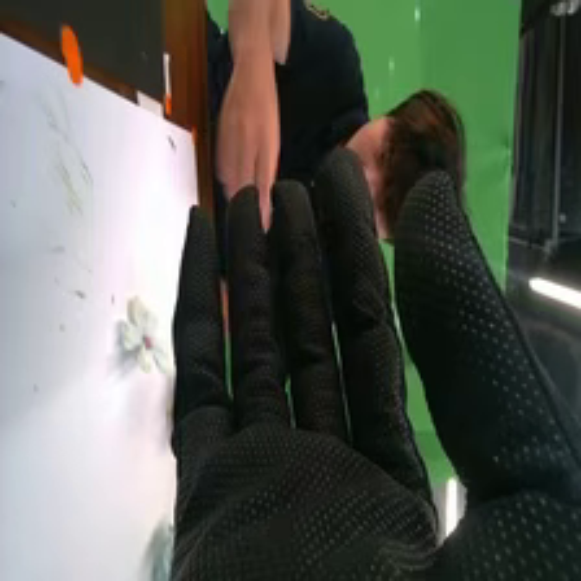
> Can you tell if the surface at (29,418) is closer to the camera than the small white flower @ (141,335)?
yes
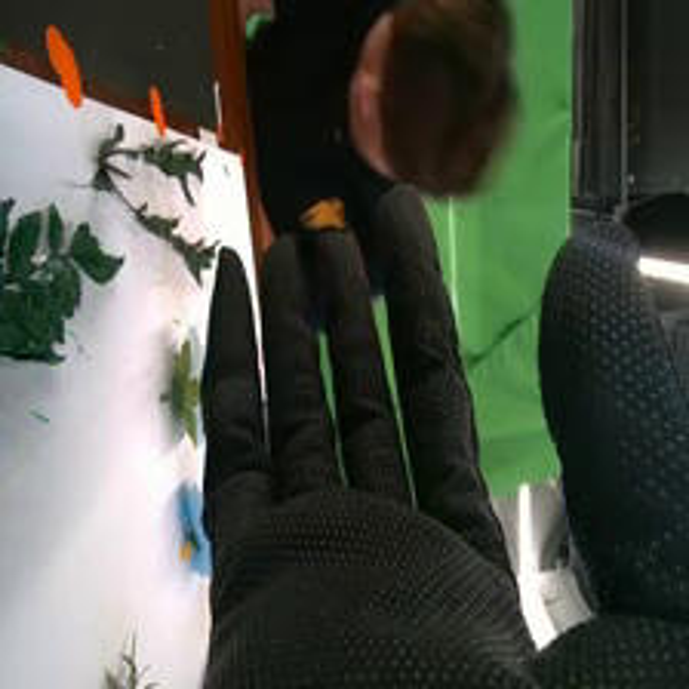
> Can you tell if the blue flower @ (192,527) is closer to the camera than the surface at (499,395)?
yes
